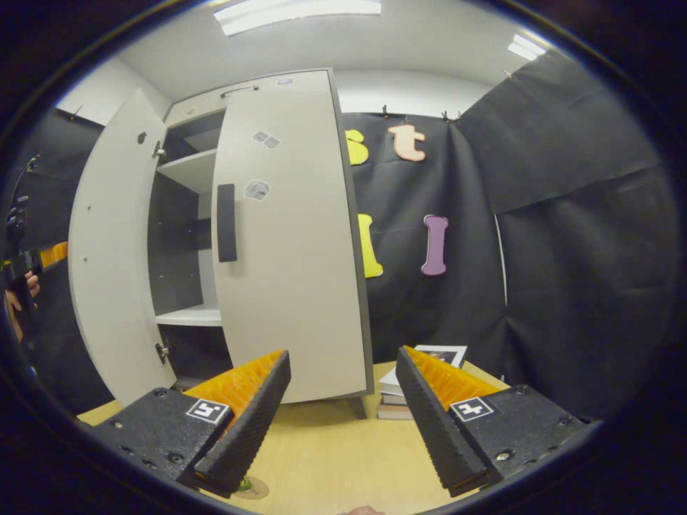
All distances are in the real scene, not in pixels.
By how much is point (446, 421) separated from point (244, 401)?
8.8cm

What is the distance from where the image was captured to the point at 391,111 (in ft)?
3.430

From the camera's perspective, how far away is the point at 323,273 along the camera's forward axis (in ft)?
1.331

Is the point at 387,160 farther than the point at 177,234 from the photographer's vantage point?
Yes

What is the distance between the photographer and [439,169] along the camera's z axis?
0.968 m

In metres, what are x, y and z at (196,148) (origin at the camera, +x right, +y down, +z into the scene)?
(-0.528, -0.456, 0.614)

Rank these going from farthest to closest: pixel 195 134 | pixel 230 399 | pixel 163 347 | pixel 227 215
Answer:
pixel 195 134 → pixel 163 347 → pixel 227 215 → pixel 230 399

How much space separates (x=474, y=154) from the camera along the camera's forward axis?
0.927 meters

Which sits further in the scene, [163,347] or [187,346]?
[187,346]

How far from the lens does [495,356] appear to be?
0.908 meters

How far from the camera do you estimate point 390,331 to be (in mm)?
967

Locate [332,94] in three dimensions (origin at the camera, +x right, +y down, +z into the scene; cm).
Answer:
(-2.5, -48.2, 45.3)

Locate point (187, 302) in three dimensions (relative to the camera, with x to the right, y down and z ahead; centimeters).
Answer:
(-51.2, 16.3, 61.1)

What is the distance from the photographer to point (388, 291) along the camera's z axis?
3.161 feet

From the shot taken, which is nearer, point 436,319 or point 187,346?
point 187,346

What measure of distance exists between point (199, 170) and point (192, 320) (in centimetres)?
47.8

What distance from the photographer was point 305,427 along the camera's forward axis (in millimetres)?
424

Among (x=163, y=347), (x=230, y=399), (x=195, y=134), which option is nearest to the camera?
(x=230, y=399)

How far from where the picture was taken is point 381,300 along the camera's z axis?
3.155 ft

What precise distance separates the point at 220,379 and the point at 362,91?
1.601 m

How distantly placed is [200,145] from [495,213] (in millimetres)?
1275

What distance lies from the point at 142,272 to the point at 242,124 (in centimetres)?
46.8

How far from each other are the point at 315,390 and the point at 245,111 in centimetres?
71.4
